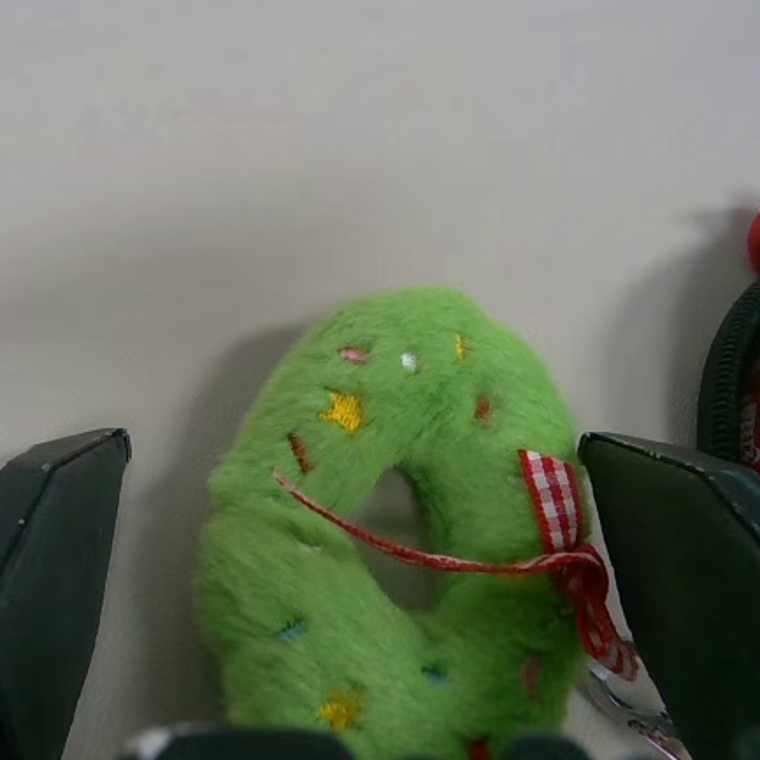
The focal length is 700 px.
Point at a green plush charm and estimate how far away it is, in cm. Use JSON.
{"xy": [409, 383], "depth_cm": 10.0}
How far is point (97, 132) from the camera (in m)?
0.134
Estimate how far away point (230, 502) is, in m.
0.091
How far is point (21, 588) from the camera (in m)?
0.065
